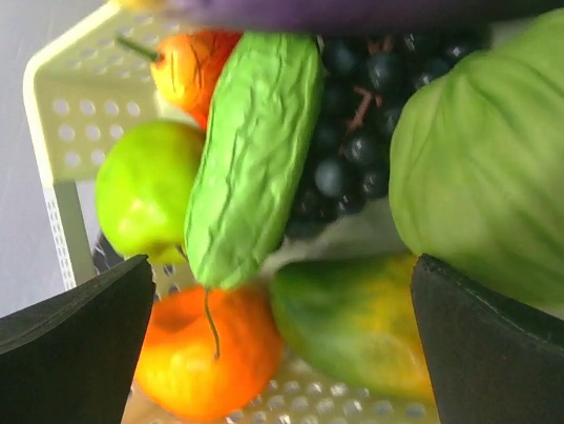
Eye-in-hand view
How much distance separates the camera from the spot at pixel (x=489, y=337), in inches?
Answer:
3.6in
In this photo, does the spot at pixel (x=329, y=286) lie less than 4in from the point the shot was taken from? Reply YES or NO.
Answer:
NO
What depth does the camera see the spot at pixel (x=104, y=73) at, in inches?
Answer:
9.4in
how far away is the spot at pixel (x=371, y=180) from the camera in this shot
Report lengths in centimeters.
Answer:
18.7cm
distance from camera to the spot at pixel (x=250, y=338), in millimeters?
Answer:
215mm
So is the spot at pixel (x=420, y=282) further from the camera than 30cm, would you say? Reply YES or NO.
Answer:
NO
